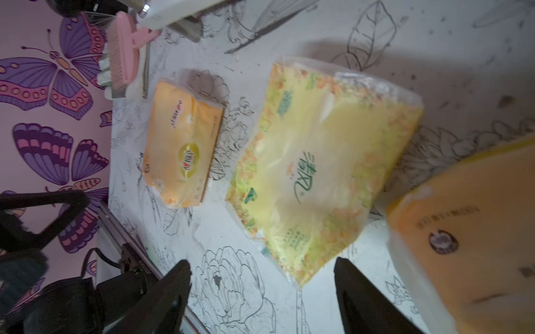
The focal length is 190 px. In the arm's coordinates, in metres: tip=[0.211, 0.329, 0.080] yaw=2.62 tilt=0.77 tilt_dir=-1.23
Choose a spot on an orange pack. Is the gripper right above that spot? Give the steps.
Orange pack: at (469, 231)
Going straight down, the gripper lands at: (298, 245)
Error right in the image ≈ 0.079 m
Error up in the image ≈ 0.025 m
Image right, in the arm's axes = (cos(yaw), sin(yaw)) = (cos(2.62), sin(2.62)) = (-0.867, 0.498)
Image up, in the arm's axes = (-sin(yaw), cos(yaw)) = (-0.498, -0.867)
Move = error right · image right + error up · image up = 0.079 · (-0.867, 0.498) + 0.025 · (-0.498, -0.867) = (-0.081, 0.018) m
New position = tip + move = (0.211, 0.329) + (-0.081, 0.018) = (0.130, 0.347) m
Length of the move = √((-0.081)² + 0.018²) = 0.083 m
Lined up (within 0.02 m)? 0.083 ≥ 0.02, so no
